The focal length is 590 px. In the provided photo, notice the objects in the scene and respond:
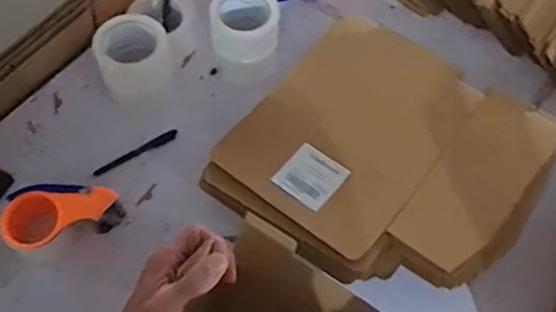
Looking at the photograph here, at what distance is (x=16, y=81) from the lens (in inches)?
37.53

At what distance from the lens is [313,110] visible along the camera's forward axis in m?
0.860

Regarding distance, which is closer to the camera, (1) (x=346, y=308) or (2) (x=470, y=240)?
(1) (x=346, y=308)

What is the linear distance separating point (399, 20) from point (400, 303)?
1.917 feet

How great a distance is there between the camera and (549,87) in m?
1.039

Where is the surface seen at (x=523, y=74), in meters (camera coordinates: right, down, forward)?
(0.445, -0.146, 1.049)

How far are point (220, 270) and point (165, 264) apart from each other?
0.186 feet

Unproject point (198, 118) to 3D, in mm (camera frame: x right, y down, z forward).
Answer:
(-131, -62, 977)

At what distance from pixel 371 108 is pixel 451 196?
6.79 inches

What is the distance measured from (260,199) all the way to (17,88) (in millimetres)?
458

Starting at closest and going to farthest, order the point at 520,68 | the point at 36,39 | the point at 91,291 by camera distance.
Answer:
the point at 91,291, the point at 36,39, the point at 520,68

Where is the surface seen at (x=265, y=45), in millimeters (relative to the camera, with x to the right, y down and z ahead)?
(-20, -182, 964)

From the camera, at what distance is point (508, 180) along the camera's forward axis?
806mm

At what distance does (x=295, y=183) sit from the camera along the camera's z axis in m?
0.818

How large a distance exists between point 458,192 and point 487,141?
10.2 centimetres

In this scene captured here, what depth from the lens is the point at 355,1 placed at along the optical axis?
1145mm

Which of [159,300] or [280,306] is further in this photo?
[280,306]

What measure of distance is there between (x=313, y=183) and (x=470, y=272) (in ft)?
0.789

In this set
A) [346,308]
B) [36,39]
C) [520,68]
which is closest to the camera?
[346,308]

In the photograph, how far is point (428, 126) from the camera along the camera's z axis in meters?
0.853

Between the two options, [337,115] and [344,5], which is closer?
[337,115]

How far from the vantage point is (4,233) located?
0.807m

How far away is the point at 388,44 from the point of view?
91.7 cm
